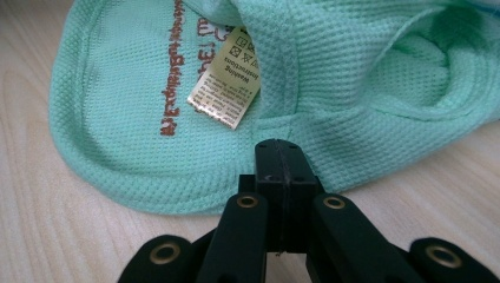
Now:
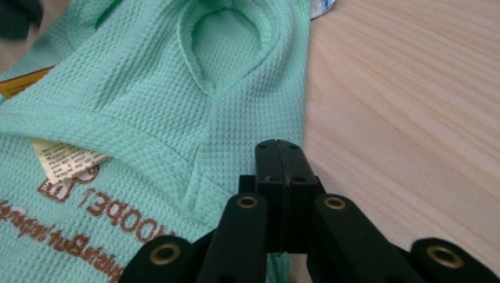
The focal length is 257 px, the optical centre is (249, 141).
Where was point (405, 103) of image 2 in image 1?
out of view
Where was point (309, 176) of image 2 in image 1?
on the gripper
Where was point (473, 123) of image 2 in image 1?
out of view
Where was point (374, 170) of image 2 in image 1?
out of view
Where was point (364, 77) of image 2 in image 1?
out of view
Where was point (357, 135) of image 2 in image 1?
out of view
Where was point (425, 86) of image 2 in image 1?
out of view
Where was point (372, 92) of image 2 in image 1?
out of view
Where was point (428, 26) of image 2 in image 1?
out of view
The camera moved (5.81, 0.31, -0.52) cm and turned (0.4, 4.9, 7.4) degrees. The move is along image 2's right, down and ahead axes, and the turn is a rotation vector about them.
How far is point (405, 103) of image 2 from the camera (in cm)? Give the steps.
In image 1: out of view, so can't triangulate
Depth ≈ 12.8 cm
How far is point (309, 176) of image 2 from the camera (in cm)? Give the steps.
In image 1: it moves with the camera, so can't triangulate
Depth ≈ 7.3 cm
